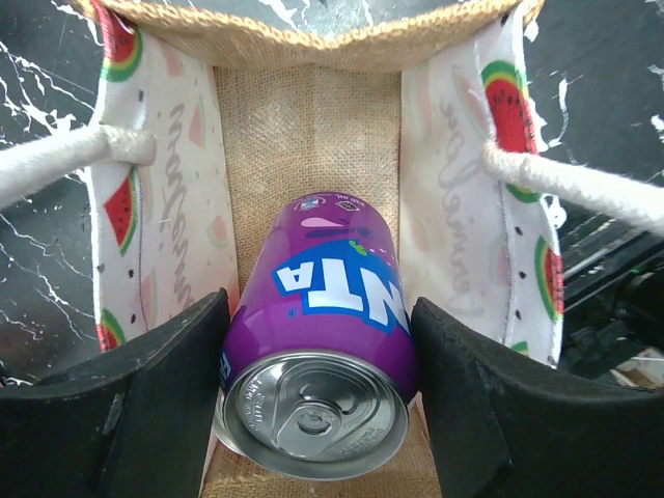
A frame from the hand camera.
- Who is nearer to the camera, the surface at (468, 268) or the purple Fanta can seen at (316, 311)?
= purple Fanta can seen at (316, 311)
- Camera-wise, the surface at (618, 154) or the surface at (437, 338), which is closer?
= surface at (437, 338)
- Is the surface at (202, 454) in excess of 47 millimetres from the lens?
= yes
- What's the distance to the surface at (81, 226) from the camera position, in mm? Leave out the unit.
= 284
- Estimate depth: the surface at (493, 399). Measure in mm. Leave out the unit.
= 72
